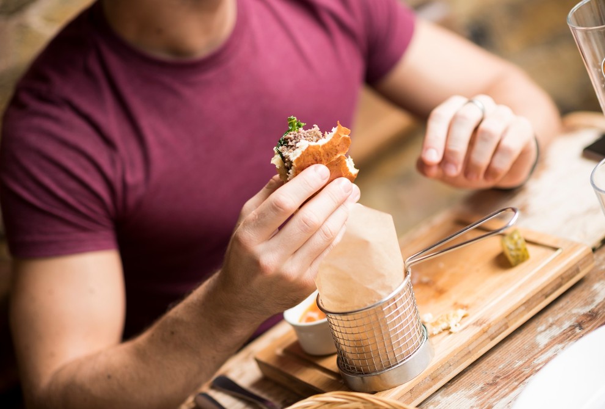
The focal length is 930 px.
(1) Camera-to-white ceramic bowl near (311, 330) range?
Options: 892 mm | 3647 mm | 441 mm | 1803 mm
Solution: 892 mm
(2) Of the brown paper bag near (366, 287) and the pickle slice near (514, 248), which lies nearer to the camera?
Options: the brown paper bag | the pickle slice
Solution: the brown paper bag
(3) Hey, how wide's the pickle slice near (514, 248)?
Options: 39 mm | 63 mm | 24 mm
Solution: 24 mm
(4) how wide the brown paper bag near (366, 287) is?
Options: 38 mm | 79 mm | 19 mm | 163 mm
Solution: 79 mm
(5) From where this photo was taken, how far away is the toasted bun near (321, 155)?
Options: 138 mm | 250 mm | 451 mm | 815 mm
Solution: 815 mm
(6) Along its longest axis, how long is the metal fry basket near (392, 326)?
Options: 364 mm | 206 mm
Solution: 206 mm
